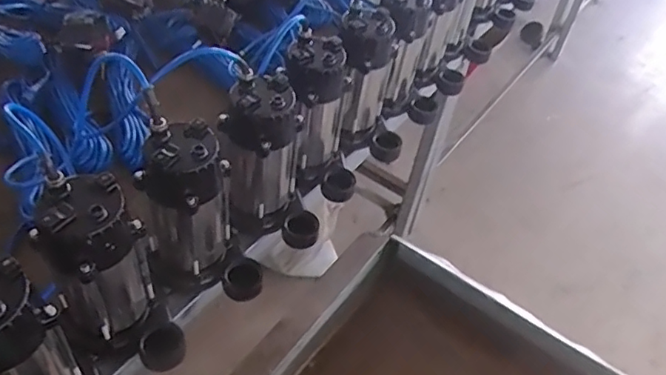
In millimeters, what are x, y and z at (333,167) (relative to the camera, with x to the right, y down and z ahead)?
(1, -33, 931)

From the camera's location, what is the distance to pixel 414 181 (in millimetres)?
1567

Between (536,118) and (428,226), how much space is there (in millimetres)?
738

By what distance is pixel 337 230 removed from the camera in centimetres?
175.7

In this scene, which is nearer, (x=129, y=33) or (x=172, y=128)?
(x=172, y=128)

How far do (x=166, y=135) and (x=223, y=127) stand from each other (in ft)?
0.362

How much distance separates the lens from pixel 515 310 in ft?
2.824

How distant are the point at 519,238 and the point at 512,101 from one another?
24.50 inches

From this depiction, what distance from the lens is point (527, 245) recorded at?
1.917 metres

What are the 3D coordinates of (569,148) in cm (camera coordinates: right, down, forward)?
(92.9, -15.3, 219.1)

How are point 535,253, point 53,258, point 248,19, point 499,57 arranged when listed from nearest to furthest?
point 53,258, point 248,19, point 535,253, point 499,57

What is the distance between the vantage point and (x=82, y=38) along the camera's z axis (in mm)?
1011

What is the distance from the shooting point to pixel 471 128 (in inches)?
83.22

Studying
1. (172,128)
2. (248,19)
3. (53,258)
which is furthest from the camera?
(248,19)

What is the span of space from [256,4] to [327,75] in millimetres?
477

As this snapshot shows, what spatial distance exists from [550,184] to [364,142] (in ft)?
4.284

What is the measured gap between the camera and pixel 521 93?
234.2cm

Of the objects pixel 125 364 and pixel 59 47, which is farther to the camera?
pixel 59 47

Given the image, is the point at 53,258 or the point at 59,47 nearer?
the point at 53,258

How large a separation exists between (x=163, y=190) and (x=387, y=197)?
1182 mm

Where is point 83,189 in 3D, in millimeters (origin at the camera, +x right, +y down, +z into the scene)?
(-260, 2, 581)

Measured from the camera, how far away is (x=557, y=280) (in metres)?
1.841

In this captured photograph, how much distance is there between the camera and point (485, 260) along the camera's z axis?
6.089ft
